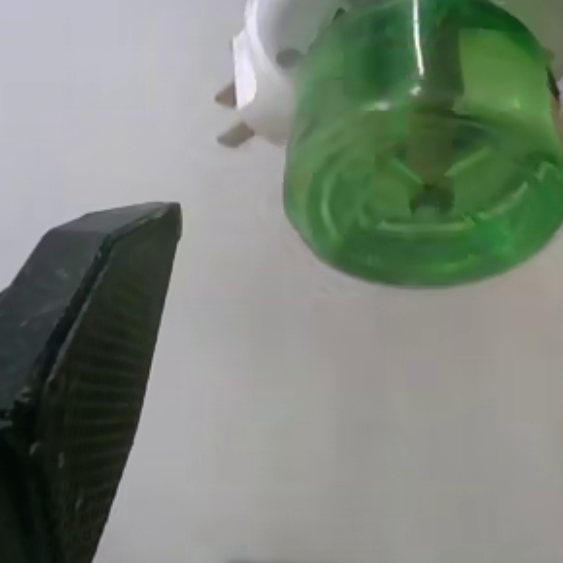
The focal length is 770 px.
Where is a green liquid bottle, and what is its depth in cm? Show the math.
Location: (428, 175)
Opposite edges: (292, 136), (562, 136)
Size in the image = 562 - 292 = 270 px
True size ≈ 4.0 cm
Distance = focal length · true size / size in the image = 770 · 4.0 / 270 = 11.4 cm
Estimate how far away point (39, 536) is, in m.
0.07
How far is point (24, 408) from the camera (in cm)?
6.1
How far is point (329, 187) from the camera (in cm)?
11.5
